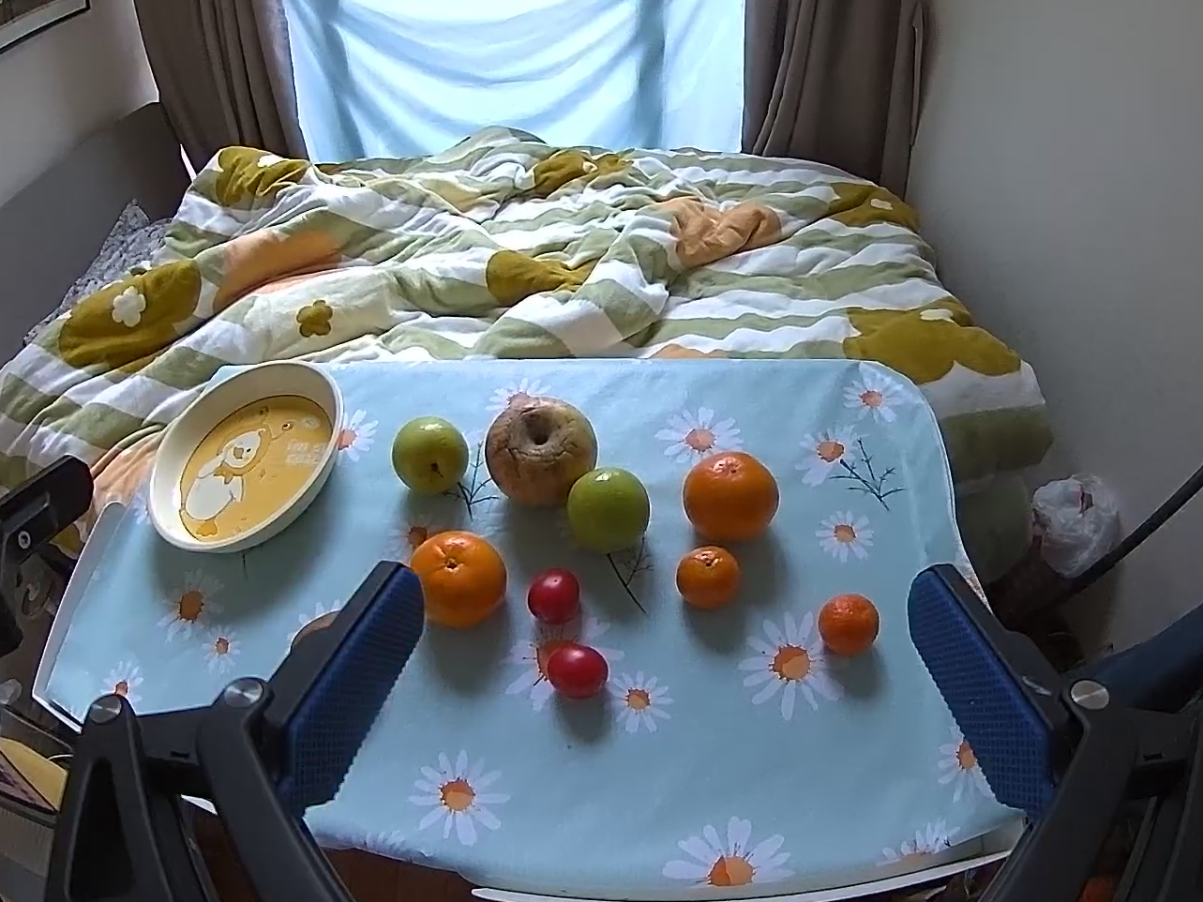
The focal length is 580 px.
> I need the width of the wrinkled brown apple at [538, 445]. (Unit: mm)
Around 65 mm.
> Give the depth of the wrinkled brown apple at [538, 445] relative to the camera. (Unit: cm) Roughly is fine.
Around 36 cm.
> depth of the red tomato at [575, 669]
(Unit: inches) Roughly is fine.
Around 11 in.
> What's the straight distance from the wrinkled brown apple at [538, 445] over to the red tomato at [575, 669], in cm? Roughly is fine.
Around 14 cm.
